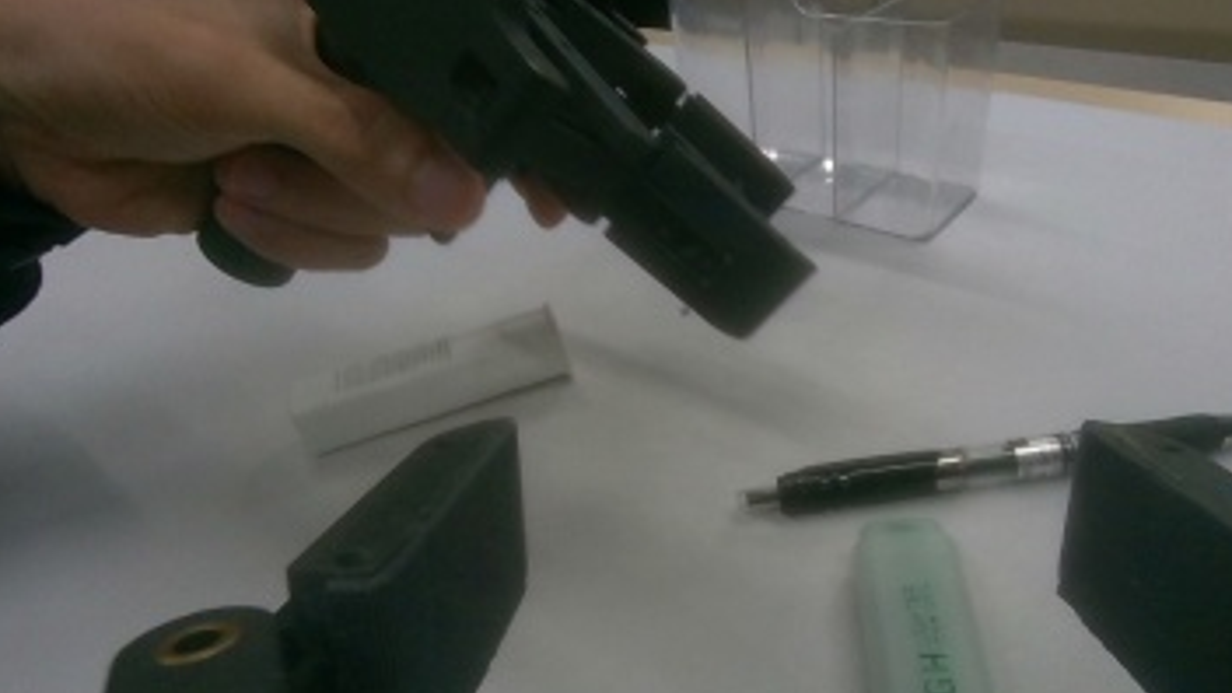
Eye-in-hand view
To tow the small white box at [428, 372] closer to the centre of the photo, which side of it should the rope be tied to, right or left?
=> right
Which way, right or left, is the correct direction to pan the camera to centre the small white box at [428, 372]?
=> left
